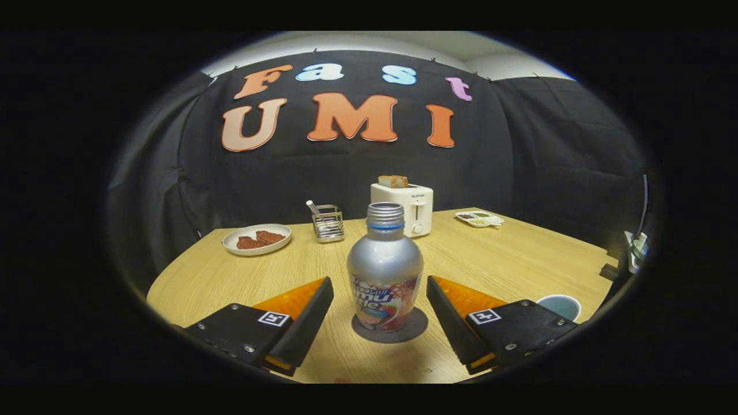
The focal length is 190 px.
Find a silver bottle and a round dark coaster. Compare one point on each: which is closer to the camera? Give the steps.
Silver bottle: at (385, 265), depth ≈ 13.8 cm
Round dark coaster: at (416, 328), depth ≈ 17.6 cm
Depths: 13.8 < 17.6
Closer to the camera: silver bottle
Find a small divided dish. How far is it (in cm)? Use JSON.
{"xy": [479, 218], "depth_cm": 56.7}
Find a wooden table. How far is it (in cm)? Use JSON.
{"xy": [507, 259], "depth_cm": 31.2}
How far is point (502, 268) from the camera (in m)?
0.281
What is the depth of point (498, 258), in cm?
32.3
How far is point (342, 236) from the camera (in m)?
0.440
